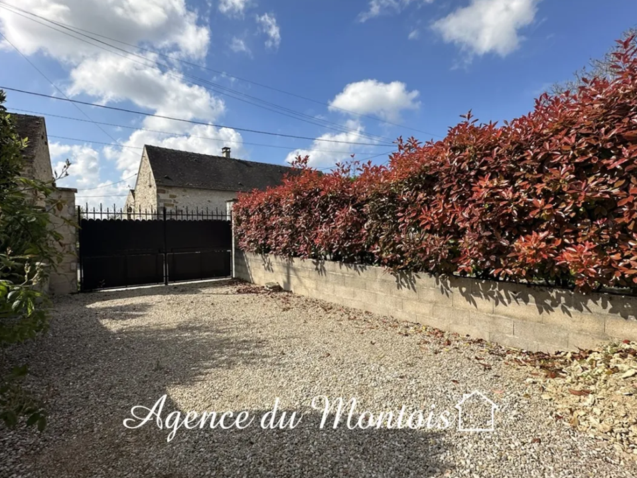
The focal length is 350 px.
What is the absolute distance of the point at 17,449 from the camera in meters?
1.99

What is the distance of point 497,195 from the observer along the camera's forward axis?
3.41m

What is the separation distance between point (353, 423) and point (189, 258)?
7.05 metres

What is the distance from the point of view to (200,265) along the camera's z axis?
860 cm

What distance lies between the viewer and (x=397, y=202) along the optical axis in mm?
4511

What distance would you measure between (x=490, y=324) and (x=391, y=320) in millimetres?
1332

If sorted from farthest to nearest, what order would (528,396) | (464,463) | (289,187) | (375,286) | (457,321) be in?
(289,187) > (375,286) > (457,321) > (528,396) > (464,463)

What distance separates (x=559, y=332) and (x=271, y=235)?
5.23 metres

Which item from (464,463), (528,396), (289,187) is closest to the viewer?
(464,463)

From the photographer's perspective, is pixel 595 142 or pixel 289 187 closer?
pixel 595 142

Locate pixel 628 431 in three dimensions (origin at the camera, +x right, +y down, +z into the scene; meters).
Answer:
(1.80, 1.12, 2.05)

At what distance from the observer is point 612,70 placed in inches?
109

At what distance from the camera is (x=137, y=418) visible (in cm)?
237

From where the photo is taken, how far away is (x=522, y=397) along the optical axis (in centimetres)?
259

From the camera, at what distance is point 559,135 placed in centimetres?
303

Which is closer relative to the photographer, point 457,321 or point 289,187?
point 457,321

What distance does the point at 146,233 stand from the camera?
7.83 metres

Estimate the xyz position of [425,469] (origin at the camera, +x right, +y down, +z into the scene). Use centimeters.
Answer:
(56, 121, 185)

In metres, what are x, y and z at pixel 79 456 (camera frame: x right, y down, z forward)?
(-1.35, 1.23, 1.95)

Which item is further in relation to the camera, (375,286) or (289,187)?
(289,187)

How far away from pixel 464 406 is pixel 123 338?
12.4ft

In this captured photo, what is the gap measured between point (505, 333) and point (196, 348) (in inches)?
129

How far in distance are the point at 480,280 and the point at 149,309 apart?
195 inches
